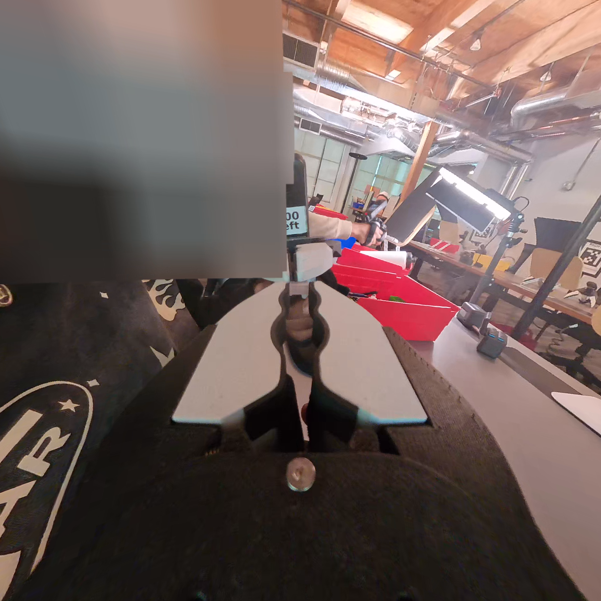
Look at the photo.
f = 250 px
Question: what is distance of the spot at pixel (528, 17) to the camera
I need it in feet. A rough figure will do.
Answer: 10 feet.

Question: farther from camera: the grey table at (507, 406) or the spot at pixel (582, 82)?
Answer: The spot at pixel (582, 82).

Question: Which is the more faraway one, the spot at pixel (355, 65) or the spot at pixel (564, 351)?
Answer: The spot at pixel (355, 65).

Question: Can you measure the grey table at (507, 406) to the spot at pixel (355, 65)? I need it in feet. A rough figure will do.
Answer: 19 feet.

